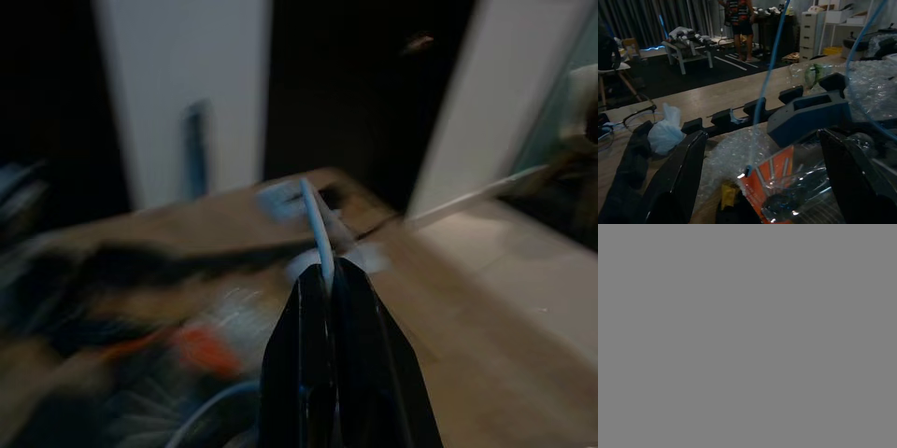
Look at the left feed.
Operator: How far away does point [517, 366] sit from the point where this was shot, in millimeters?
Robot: 446 mm
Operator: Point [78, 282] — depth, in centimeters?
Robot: 44.4 cm
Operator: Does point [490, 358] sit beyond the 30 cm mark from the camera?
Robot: yep
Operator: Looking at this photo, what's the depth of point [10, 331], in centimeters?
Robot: 38.3 cm
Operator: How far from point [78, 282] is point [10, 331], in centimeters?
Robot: 8.0 cm
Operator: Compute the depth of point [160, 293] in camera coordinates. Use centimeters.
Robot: 44.7 cm
